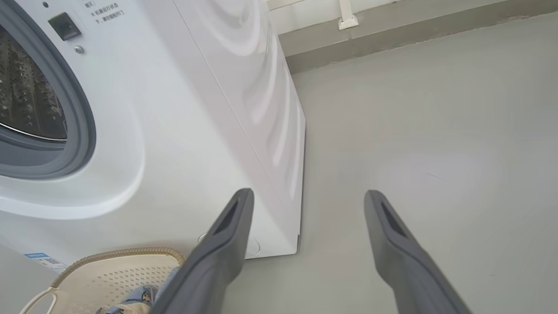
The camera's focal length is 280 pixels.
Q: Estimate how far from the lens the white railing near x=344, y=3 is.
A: 87.0 cm
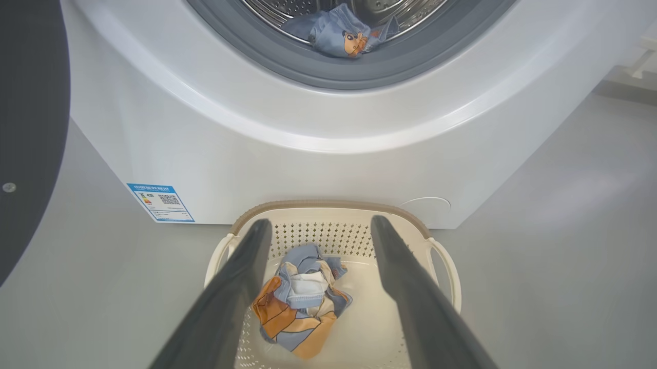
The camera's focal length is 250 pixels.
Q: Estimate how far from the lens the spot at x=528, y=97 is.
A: 27.0 cm
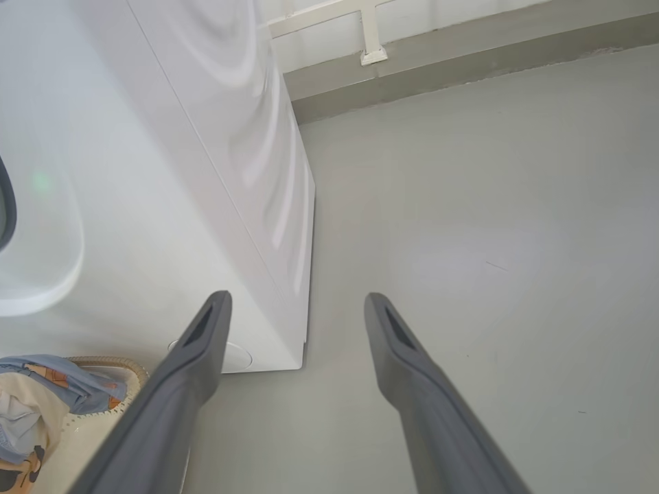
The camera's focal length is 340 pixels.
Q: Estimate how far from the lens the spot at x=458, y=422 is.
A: 6.6 cm
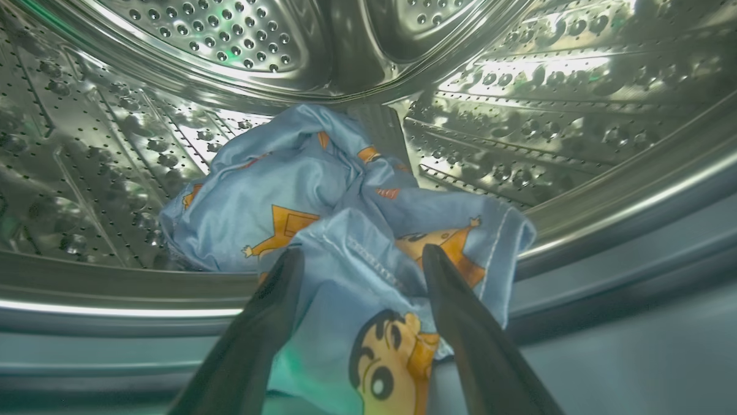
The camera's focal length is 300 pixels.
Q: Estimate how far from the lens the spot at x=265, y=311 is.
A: 7.7 cm
